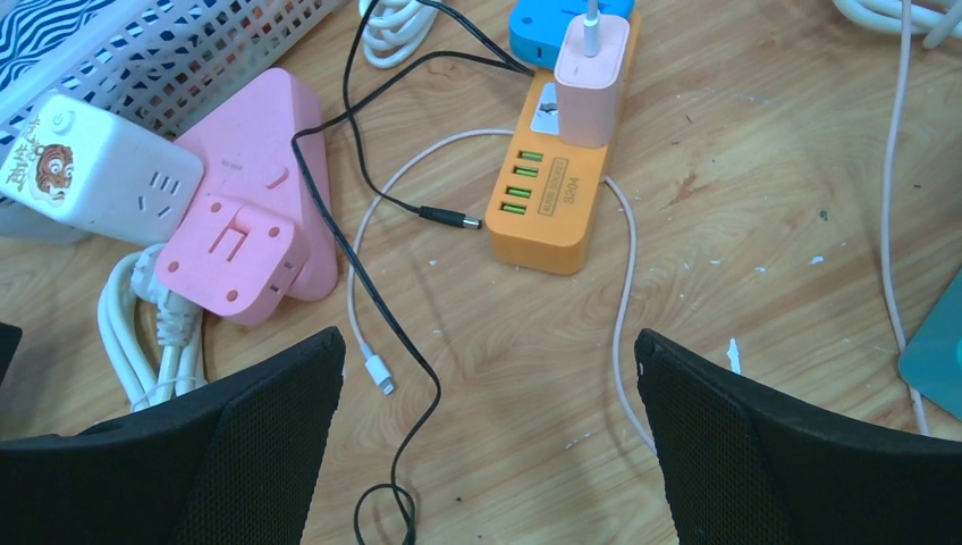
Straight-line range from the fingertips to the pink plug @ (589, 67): 5.2 inches.
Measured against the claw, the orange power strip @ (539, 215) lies right.
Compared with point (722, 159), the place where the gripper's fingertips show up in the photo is lower.
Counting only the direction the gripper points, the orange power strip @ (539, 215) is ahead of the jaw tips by 3.6 inches.
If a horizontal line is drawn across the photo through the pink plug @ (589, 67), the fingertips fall below it.
